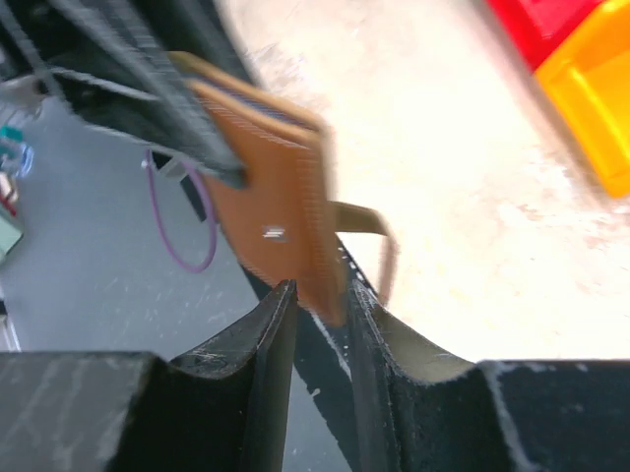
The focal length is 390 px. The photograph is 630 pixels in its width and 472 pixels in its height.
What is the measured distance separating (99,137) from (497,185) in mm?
536

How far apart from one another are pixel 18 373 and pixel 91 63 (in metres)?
0.136

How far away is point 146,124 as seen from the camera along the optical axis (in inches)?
5.71

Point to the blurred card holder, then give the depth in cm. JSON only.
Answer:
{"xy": [271, 188], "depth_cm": 12.7}

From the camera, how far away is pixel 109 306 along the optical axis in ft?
1.675

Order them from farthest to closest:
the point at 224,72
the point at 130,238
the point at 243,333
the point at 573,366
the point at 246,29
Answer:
1. the point at 130,238
2. the point at 246,29
3. the point at 224,72
4. the point at 243,333
5. the point at 573,366

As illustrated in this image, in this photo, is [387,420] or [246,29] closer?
[387,420]

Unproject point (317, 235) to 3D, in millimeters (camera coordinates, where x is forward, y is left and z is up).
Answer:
(128, 2, 2)

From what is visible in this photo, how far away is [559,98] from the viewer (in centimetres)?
30.1

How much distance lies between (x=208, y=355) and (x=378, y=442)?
0.036 meters

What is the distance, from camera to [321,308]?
0.165 meters

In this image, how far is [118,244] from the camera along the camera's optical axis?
517 millimetres

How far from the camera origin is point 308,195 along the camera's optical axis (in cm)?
11.5

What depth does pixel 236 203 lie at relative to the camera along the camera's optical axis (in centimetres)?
15.3

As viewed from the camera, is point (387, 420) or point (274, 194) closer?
point (387, 420)

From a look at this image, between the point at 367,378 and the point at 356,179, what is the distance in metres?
0.330

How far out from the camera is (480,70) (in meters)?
0.361

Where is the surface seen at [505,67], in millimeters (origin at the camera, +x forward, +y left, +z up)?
(352, -168, 161)
